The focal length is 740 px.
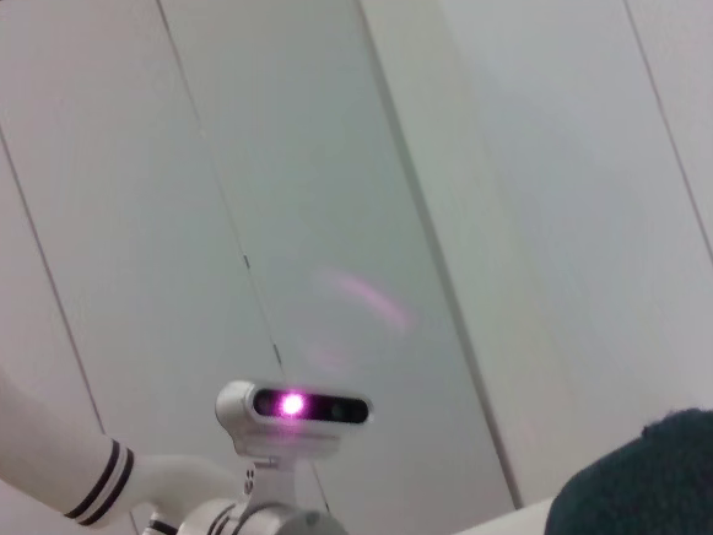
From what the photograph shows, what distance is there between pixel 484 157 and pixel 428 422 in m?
0.636

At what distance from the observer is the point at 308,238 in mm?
1541

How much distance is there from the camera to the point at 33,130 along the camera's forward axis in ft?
4.924

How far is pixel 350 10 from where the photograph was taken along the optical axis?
1.553 metres

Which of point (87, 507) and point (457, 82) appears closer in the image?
point (87, 507)

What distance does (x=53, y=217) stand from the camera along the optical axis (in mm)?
1503

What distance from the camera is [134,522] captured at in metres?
1.502

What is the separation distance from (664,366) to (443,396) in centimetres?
77.5

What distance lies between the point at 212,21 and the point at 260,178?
33.1 cm

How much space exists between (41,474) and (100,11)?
4.221 feet

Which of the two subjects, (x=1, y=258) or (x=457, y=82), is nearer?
(x=457, y=82)

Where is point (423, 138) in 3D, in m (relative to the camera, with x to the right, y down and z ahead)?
(0.128, -0.246, 1.410)

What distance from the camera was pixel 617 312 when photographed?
0.870 m

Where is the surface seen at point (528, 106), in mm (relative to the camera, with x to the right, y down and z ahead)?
(215, -202, 932)

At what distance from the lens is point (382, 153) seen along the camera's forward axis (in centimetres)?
154.7

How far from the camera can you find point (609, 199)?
0.818 metres

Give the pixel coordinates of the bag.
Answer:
(671, 485)

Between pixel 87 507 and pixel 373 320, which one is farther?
pixel 373 320
